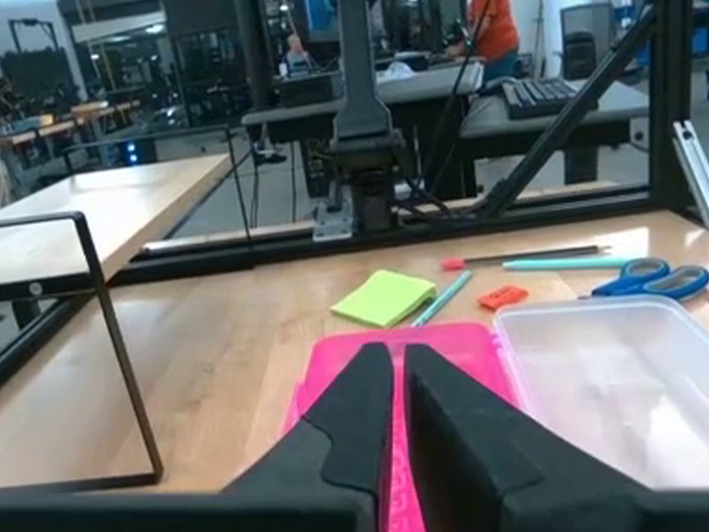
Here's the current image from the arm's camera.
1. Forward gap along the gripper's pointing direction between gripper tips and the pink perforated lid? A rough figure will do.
31cm.
